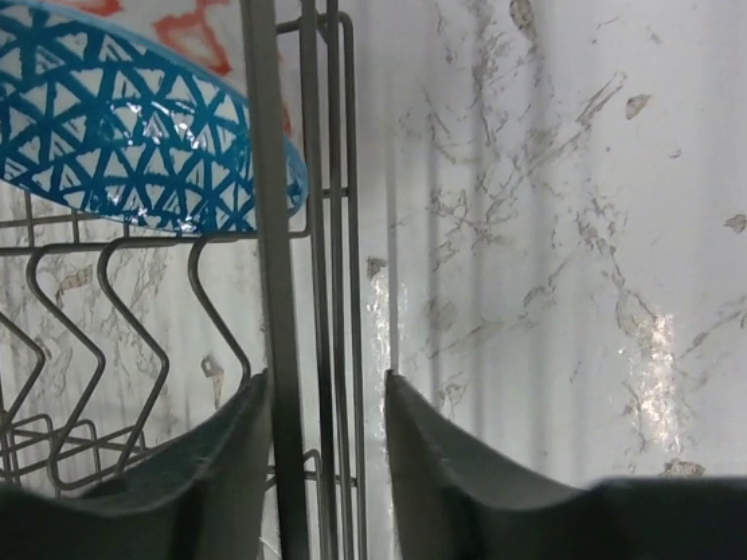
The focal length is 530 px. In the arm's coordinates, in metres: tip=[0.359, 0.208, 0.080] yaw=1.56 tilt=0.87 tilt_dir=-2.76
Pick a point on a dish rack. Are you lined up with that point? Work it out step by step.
Dish rack: pixel (49, 434)
Going straight down, the gripper lands at: (399, 354)
Error right in the image ~ -0.211 m
Error up in the image ~ -0.059 m
Image right, in the arm's axes = (cos(yaw), sin(yaw)) = (cos(1.56), sin(1.56)) = (0.011, 1.000)
Image up, in the arm's axes = (-sin(yaw), cos(yaw)) = (-1.000, 0.011)
Move = error right * image right + error up * image up = -0.211 * (0.011, 1.000) + (-0.059) * (-1.000, 0.011) = (0.057, -0.212) m
New position = tip + move = (0.359, 0.208) + (0.057, -0.212) = (0.416, -0.004) m
Distance to move = sqrt(0.057**2 + (-0.212)**2) = 0.220 m
Lined up (within 0.02 m)? 0.220 >= 0.02, so no
